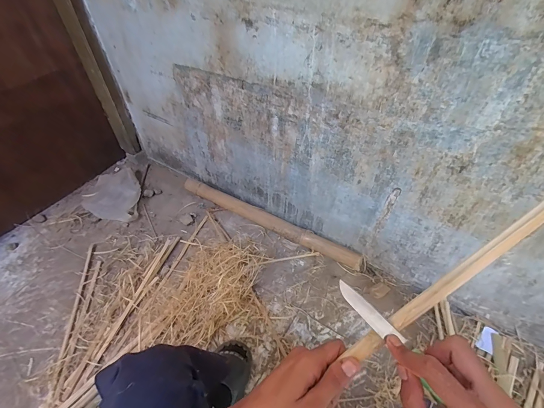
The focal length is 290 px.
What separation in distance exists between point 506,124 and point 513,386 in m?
0.770

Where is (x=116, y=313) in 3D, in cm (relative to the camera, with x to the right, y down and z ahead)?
(-54.9, 38.5, 100.8)

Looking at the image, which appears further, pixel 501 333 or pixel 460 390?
pixel 501 333

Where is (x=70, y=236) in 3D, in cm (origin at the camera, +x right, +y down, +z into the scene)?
(-92.2, 14.7, 130.5)

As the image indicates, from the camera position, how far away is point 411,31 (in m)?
0.592

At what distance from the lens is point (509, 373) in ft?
2.773

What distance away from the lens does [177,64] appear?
3.358 feet

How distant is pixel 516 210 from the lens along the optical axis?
0.691 meters

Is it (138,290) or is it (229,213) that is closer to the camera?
(138,290)

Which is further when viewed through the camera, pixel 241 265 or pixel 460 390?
pixel 241 265

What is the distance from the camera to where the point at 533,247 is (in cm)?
73.2

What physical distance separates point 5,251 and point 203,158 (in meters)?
0.971

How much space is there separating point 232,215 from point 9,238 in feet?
3.466

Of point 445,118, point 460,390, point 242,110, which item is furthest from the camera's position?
point 242,110

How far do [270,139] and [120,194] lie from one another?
34.62 inches

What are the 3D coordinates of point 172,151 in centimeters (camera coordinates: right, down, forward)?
(-50.7, -26.8, 146.0)

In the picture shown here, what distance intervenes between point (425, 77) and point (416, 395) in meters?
0.618

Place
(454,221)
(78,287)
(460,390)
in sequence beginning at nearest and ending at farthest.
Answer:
(460,390), (454,221), (78,287)

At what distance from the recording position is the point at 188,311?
36.45 inches

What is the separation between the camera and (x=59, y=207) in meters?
1.443

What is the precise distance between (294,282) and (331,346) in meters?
0.782

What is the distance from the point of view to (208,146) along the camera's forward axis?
125.1 centimetres

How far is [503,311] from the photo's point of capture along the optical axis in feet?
3.037
